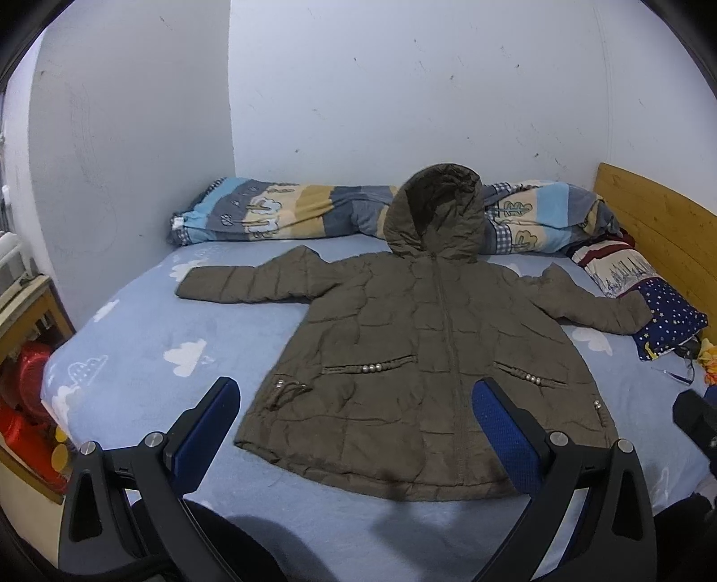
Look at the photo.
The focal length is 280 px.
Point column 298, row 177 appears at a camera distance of 1261 millimeters.
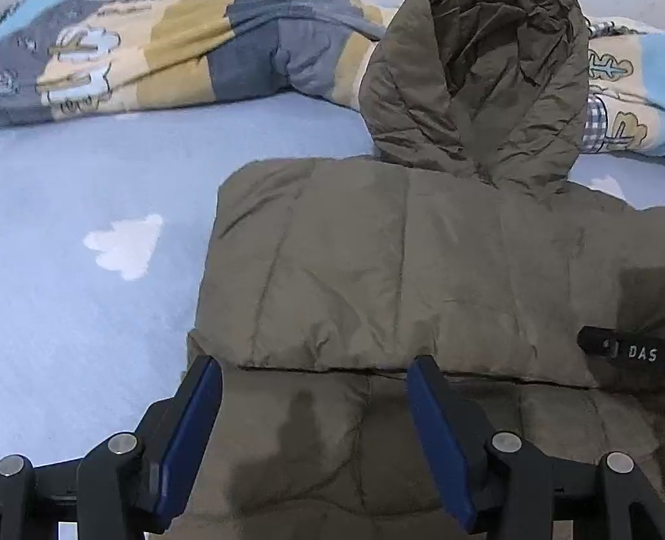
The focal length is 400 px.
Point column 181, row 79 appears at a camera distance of 483 millimeters.
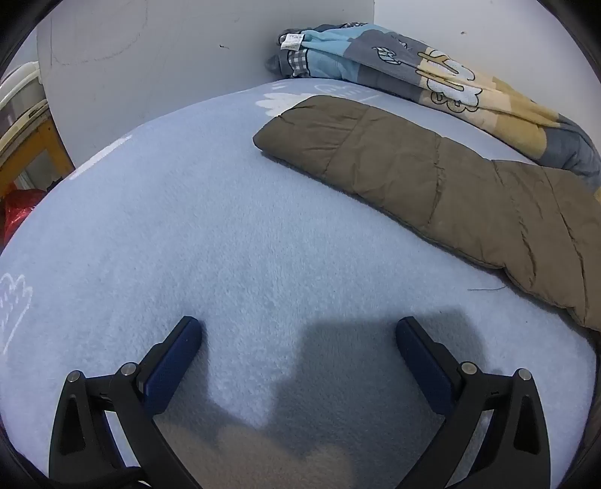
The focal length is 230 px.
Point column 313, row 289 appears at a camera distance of 85 millimeters.
